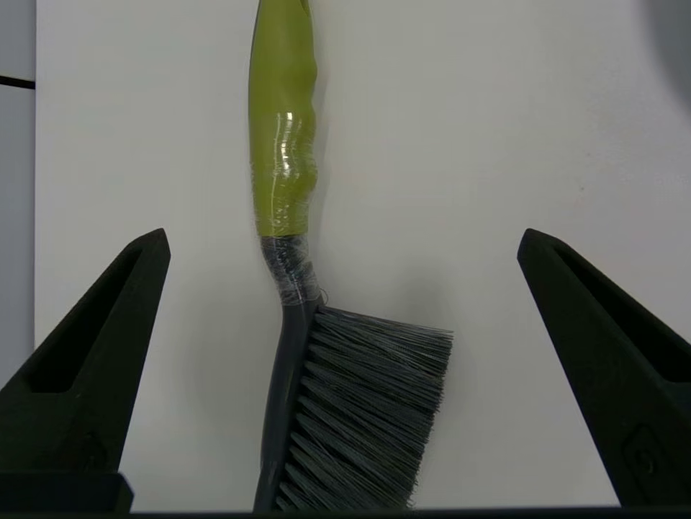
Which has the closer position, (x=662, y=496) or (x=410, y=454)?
(x=662, y=496)

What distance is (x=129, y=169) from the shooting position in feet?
0.843

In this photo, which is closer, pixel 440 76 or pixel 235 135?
pixel 440 76

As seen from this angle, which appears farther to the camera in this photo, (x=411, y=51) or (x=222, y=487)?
(x=222, y=487)

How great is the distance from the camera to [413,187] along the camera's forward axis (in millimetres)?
212

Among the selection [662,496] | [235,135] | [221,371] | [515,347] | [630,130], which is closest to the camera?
[662,496]

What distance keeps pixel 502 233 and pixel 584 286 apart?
0.354ft

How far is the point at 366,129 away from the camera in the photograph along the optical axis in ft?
0.700

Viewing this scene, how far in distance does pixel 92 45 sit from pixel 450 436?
28.2 centimetres

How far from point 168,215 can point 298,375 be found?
0.401 ft

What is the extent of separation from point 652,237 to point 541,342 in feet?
0.196

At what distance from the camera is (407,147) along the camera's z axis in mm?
210

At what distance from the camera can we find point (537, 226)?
20.0cm

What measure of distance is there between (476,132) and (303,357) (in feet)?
0.394

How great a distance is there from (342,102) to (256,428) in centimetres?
18.4

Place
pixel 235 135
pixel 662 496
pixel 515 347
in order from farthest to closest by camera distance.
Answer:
pixel 235 135
pixel 515 347
pixel 662 496

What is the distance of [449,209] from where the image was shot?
0.687 feet

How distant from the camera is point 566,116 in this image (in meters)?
0.189

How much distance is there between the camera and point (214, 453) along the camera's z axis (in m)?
0.277

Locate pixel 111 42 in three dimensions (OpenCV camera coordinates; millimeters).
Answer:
(-128, -118, 245)

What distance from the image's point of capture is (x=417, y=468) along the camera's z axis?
7.35 inches

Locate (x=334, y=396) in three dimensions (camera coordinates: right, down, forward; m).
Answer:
(-0.005, 0.057, 0.193)

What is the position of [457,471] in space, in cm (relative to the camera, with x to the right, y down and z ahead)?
(5.5, 10.5, 23.1)
